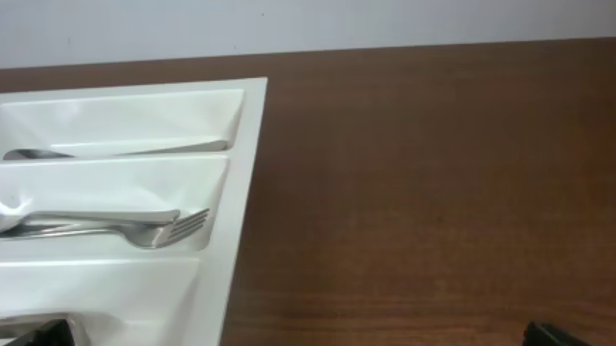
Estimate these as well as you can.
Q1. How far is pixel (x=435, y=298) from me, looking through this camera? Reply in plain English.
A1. In this image, the depth of pixel (x=435, y=298) is roughly 29.2 centimetres.

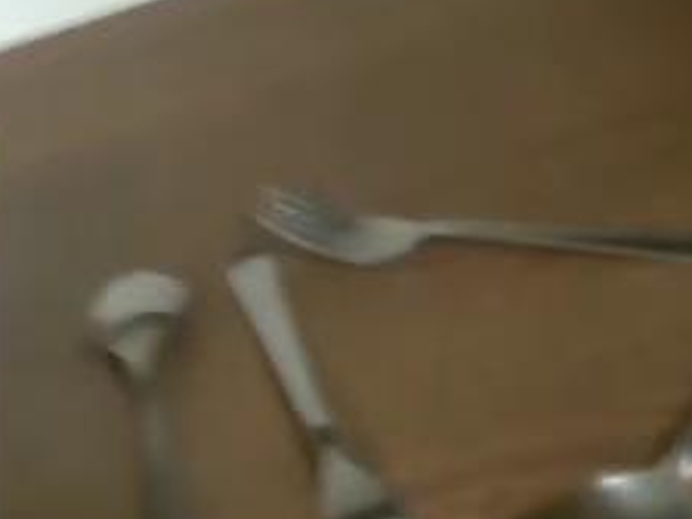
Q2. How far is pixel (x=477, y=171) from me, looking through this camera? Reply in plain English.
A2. In this image, the depth of pixel (x=477, y=171) is roughly 42.3 centimetres.

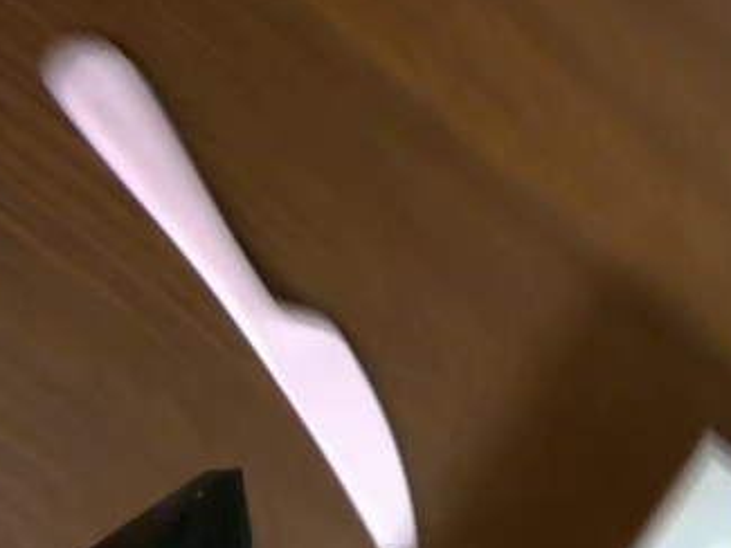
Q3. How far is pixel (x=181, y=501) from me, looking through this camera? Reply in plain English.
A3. In this image, the depth of pixel (x=181, y=501) is roughly 8.8 centimetres.

